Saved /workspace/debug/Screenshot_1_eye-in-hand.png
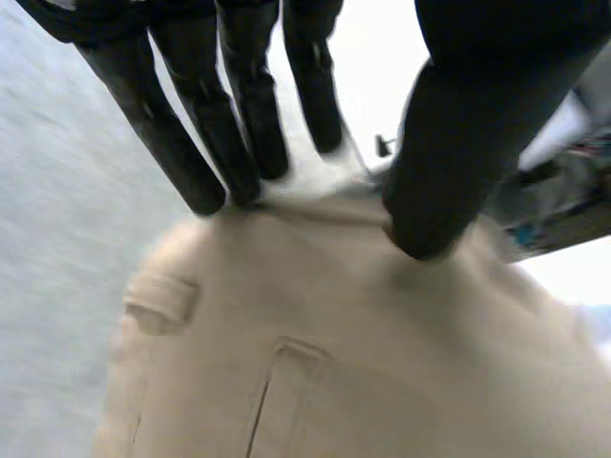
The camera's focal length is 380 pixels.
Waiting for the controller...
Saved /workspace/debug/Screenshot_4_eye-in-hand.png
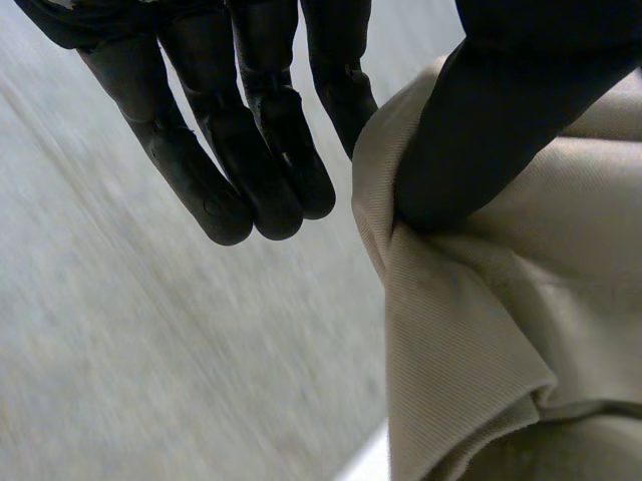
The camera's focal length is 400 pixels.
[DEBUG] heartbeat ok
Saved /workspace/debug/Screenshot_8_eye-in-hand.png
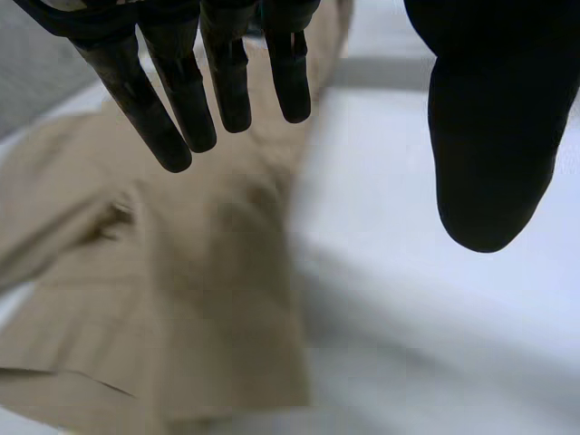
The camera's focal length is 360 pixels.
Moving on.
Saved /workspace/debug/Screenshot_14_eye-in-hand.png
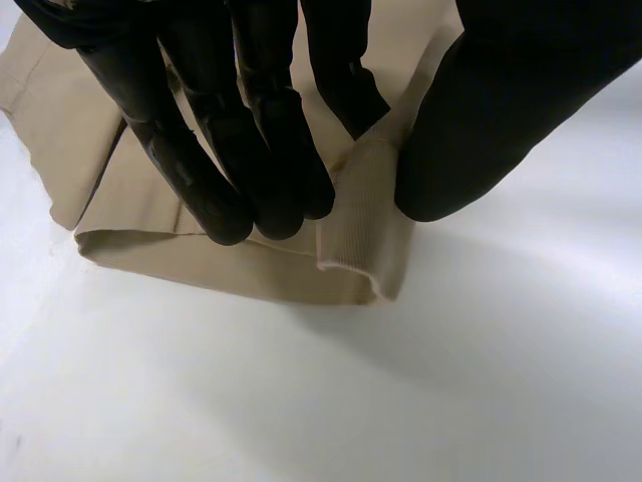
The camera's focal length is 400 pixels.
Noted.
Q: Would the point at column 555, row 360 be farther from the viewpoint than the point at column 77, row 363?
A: No
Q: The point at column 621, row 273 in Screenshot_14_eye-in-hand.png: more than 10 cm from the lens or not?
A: Yes
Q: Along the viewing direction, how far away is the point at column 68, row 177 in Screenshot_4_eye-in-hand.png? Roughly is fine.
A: I'd estimate 61 cm.
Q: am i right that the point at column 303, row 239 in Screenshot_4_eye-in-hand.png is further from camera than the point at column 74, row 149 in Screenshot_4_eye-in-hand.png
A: Yes
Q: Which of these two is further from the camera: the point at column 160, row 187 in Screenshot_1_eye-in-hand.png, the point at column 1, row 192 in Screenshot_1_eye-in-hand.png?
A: The point at column 160, row 187 in Screenshot_1_eye-in-hand.png is farther.
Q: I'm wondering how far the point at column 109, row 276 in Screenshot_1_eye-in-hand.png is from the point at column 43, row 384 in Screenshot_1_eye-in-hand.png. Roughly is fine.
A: My estimate is 20 cm.
